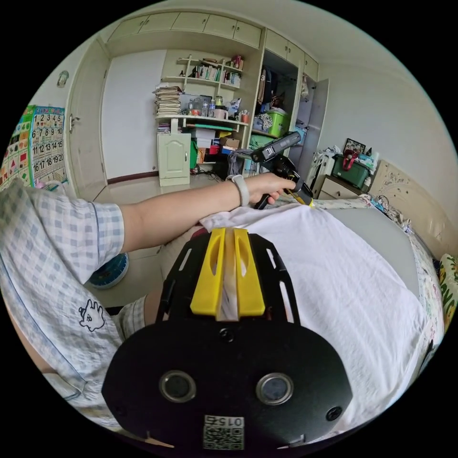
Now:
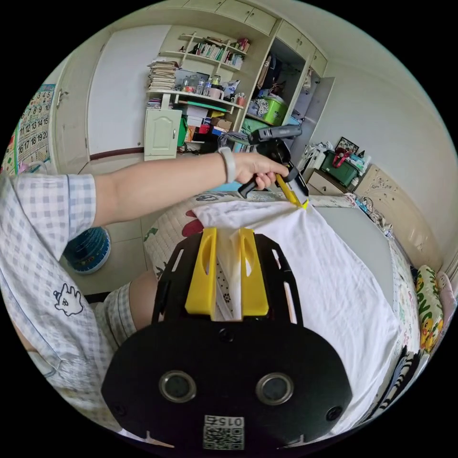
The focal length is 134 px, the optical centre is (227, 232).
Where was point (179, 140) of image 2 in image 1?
[191, 162]
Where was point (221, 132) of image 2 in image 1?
[230, 151]
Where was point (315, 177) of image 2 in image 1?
[328, 183]
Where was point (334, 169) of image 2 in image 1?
[345, 172]
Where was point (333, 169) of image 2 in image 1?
[344, 172]
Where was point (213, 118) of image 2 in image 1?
[222, 138]
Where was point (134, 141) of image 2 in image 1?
[149, 166]
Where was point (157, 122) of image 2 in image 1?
[168, 146]
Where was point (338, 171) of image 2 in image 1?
[349, 173]
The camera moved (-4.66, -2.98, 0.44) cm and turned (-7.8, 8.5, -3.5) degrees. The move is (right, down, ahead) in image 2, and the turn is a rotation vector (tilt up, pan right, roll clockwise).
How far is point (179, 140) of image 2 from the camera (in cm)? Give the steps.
Match in image 1: (191, 162)
Lens distortion: too large to triangulate
Estimated depth ≈ 178.7 cm
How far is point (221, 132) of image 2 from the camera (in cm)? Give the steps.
Match in image 1: (230, 151)
Lens distortion: too large to triangulate
Estimated depth ≈ 186.2 cm
